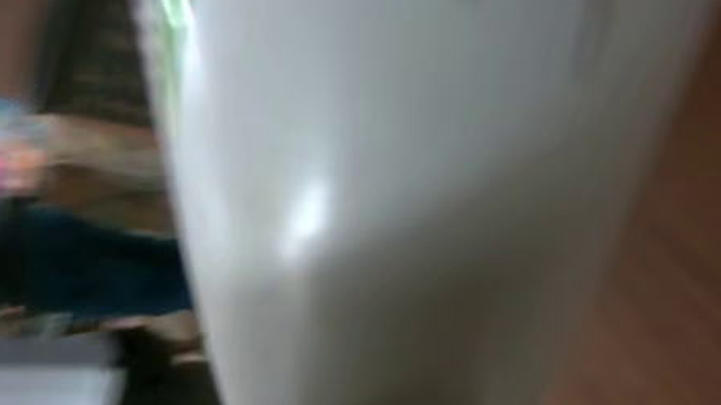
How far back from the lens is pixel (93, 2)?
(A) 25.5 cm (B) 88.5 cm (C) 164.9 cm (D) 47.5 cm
D
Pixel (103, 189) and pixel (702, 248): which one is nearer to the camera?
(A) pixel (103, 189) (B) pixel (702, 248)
B
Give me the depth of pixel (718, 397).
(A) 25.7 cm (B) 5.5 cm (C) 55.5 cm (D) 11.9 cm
A
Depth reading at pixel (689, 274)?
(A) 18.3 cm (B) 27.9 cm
B
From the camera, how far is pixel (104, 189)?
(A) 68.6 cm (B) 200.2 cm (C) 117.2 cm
B
